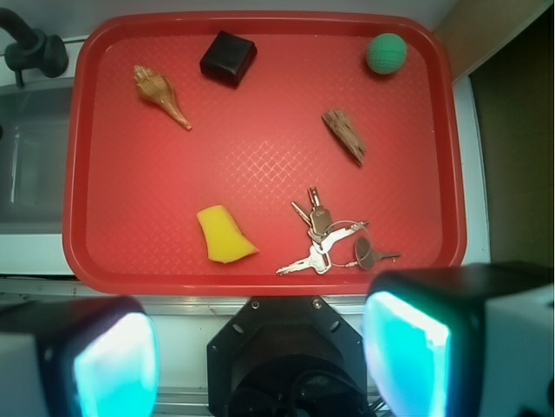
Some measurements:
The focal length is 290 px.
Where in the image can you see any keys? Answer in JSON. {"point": [334, 247]}
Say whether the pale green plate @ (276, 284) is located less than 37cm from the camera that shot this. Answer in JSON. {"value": null}
